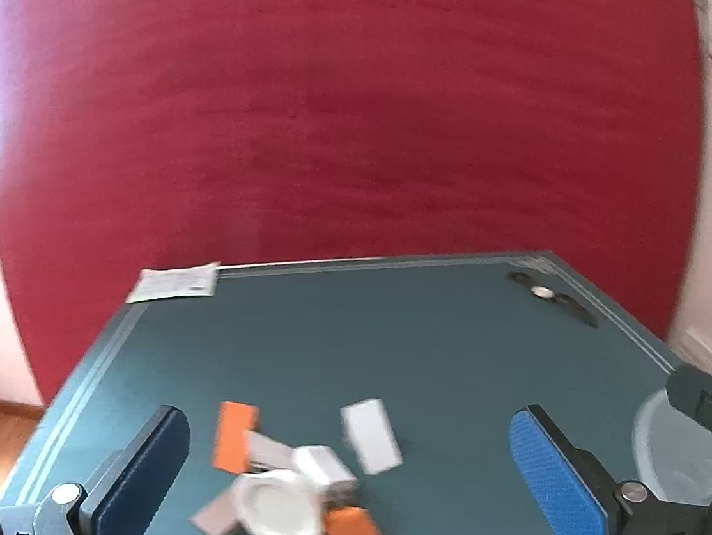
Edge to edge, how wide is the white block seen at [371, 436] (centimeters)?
About 3.8 centimetres
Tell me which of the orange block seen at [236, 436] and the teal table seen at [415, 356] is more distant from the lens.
The teal table
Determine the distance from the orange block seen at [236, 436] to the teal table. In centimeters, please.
About 22.1 centimetres
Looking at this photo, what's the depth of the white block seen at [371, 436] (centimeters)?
About 30.5 centimetres
